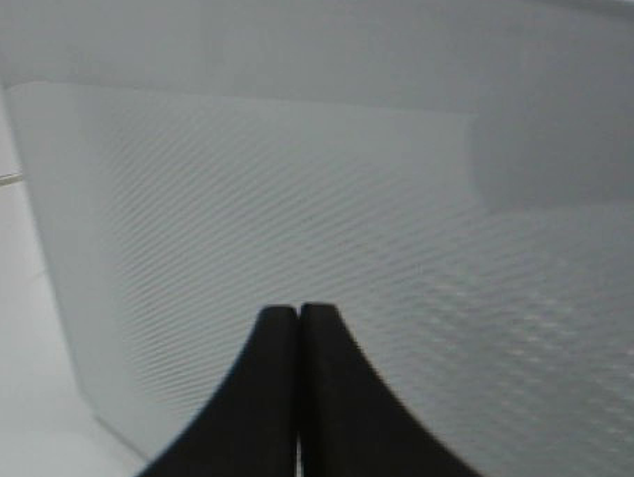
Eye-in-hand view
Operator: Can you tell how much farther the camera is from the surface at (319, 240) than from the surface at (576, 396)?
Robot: Approx. 2.5 cm
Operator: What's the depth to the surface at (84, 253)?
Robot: Approx. 25.4 cm
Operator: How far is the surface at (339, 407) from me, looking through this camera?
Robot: Approx. 8.6 cm
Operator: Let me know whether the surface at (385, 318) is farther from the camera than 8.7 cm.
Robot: Yep
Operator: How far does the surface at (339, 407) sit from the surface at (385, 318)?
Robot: Approx. 9.3 cm
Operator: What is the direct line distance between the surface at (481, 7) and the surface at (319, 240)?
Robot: Approx. 7.7 cm
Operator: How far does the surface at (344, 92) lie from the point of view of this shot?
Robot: Approx. 14.6 cm
